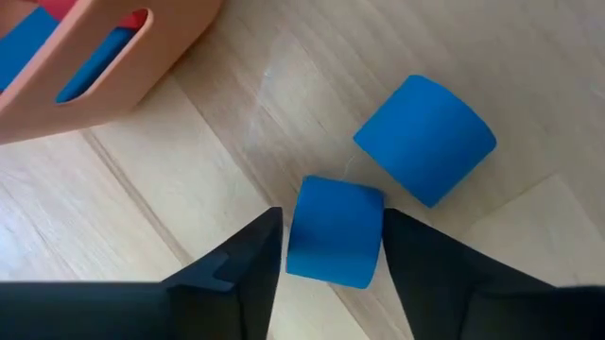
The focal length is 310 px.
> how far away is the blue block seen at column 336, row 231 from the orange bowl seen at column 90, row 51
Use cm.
About 8.4cm
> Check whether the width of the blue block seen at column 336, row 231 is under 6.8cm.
Yes
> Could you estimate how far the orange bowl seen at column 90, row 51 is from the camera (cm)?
About 7.5cm
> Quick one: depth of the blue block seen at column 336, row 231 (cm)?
About 10.0cm
